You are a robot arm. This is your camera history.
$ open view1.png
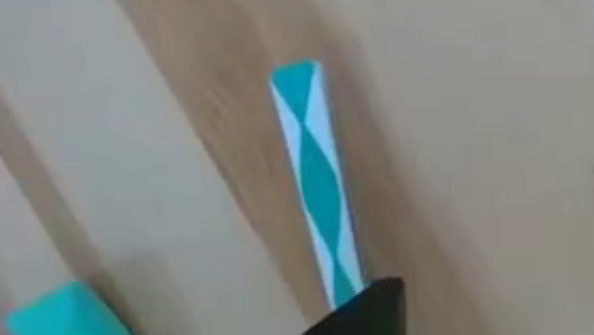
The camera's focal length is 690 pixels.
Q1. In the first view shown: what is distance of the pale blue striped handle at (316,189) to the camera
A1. 15.0 centimeters

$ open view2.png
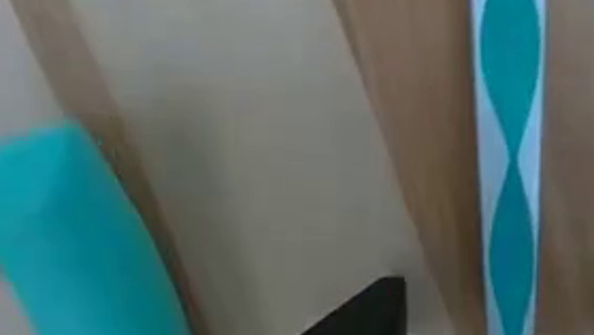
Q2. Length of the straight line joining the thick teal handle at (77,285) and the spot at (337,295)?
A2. 3.8 centimeters

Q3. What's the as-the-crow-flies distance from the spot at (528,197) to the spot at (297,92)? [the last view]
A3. 3.8 centimeters

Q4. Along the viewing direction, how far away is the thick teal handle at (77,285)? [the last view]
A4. 10.4 centimeters

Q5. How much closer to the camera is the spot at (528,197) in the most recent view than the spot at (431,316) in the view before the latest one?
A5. 5.9 centimeters

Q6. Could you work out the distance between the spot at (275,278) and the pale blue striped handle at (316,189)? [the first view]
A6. 2.6 centimeters

